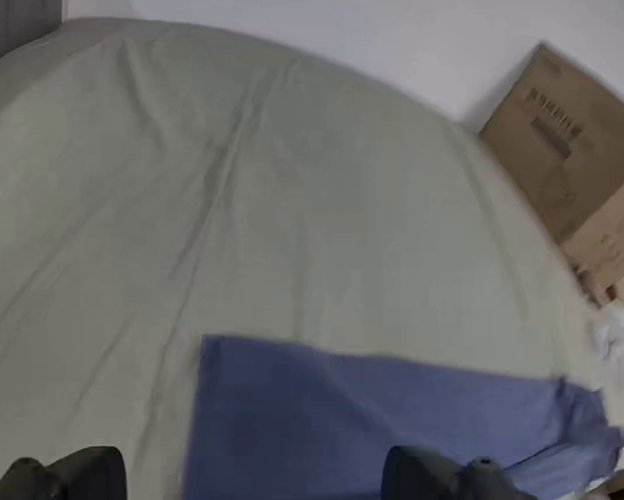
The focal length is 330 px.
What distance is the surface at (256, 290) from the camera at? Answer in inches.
The surface at (256, 290) sits about 11.3 in away.
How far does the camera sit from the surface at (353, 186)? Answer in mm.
It's about 484 mm away.
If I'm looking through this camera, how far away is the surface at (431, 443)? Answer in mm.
262 mm or so.
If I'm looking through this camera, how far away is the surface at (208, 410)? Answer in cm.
Around 20.0 cm.
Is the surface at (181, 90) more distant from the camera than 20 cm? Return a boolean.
True
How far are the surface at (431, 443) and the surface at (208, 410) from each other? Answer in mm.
About 208 mm apart.
